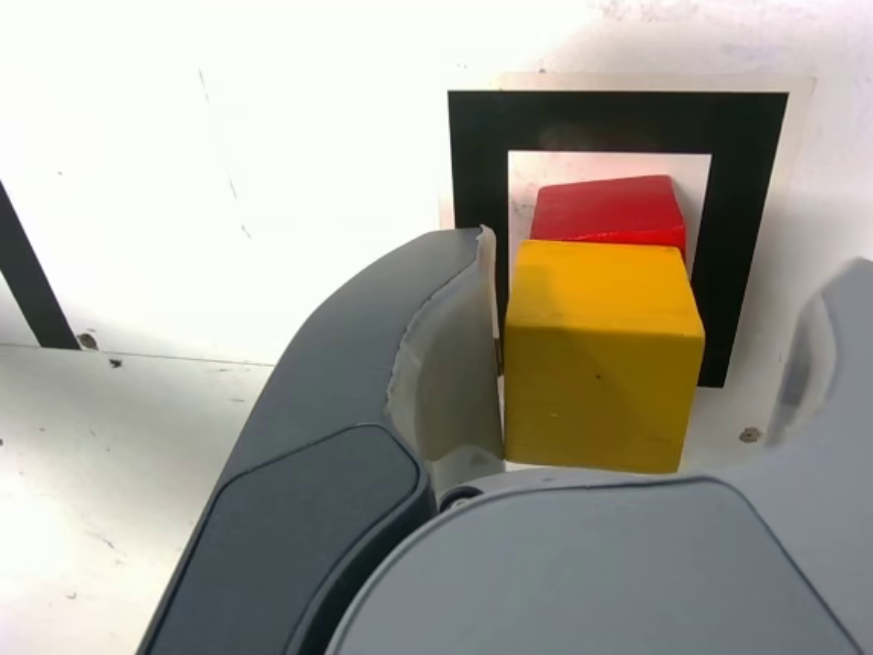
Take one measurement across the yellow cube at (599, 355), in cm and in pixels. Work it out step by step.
True size ≈ 4.0 cm
Edge pixels: (505, 349), (701, 363)
Size in the image = √((701 - 505)² + (363 - 349)²) = 196 px
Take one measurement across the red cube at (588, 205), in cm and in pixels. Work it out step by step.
True size ≈ 4.3 cm
Edge pixels: (537, 199), (682, 217)
Size in the image = √((682 - 537)² + (217 - 199)²) = 146 px
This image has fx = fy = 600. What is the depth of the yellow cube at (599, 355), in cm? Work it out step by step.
Distance = focal length · true size / size in the image = 600 · 4.0 / 196 = 12.2 cm
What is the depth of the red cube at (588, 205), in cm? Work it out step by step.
Distance = focal length · true size / size in the image = 600 · 4.3 / 146 = 17.7 cm
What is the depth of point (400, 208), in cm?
20.2
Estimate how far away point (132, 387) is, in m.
0.266
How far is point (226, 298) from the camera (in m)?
0.233
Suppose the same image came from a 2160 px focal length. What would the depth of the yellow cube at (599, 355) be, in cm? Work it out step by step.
Distance = focal length · true size / size in the image = 2160 · 4.0 / 196 = 44.1 cm
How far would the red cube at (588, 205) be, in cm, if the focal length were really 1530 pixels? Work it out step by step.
Distance = focal length · true size / size in the image = 1530 · 4.3 / 146 = 45.1 cm
